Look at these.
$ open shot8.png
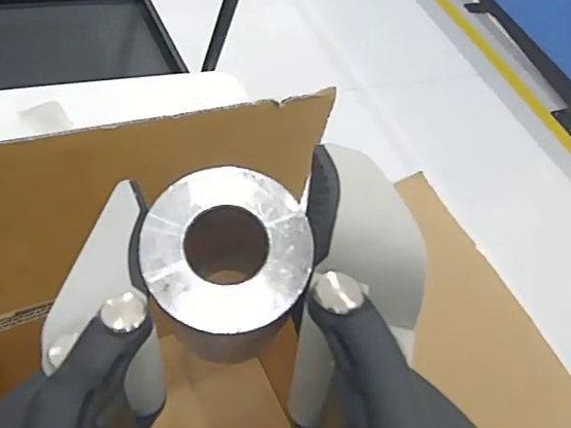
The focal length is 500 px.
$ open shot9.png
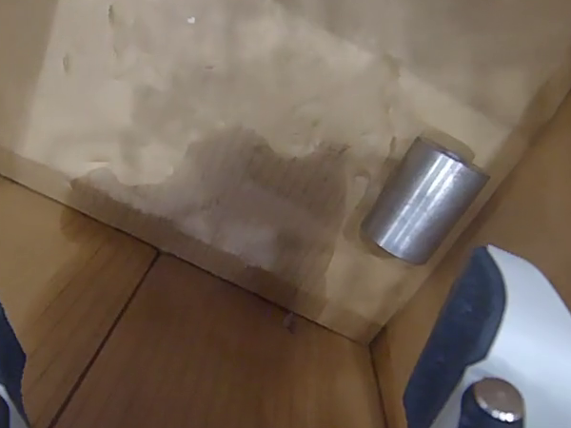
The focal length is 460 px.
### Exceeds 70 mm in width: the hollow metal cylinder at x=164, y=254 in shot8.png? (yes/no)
No.

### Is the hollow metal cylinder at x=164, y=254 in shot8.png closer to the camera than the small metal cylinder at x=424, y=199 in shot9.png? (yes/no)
Yes.

